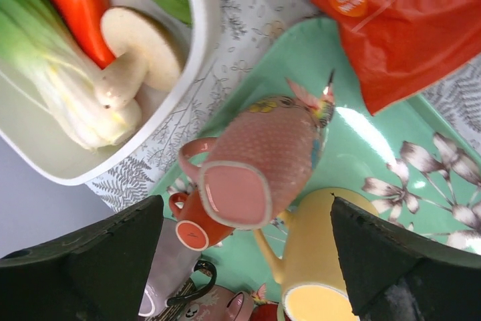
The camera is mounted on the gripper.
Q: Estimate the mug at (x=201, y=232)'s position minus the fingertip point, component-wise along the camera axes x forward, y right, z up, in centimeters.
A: (12.9, -4.4, -4.8)
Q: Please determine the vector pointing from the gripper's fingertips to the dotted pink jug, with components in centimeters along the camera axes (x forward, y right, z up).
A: (1.9, 0.4, 1.2)
